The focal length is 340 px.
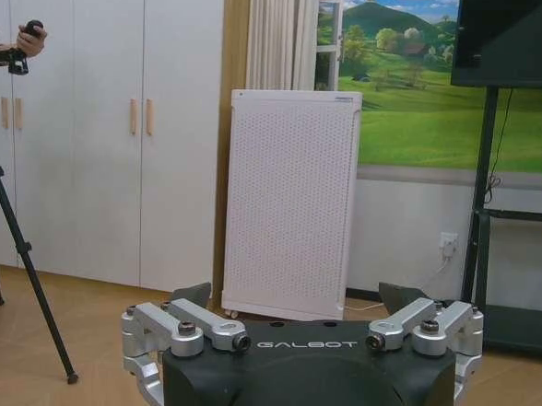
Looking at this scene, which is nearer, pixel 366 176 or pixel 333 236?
pixel 333 236

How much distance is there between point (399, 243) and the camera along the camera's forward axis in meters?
1.625

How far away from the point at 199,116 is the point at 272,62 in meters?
0.505

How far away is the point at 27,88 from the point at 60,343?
1091 millimetres

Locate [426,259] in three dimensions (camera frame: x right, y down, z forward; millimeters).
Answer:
(737, 267, 1604)

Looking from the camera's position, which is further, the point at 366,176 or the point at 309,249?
the point at 366,176

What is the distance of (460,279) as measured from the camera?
5.178 ft

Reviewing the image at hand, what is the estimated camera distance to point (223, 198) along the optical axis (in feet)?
4.492

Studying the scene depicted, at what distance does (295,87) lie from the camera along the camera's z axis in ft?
4.982

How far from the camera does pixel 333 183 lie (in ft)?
4.014

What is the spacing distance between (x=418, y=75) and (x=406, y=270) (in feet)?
2.967

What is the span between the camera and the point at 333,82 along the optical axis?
5.187ft

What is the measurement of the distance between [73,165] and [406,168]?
4.877 ft

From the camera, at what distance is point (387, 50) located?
4.922 ft

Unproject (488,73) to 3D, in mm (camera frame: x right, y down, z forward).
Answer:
(812, -487, 1249)

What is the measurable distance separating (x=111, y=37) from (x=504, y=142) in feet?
5.495

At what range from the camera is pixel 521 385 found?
1.171m

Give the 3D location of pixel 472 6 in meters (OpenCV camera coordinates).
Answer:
(0.744, -0.726, 1.230)

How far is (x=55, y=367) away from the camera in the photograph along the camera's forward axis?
101.8 centimetres

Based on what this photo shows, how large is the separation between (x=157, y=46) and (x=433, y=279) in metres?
1.579

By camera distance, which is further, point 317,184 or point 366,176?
point 366,176
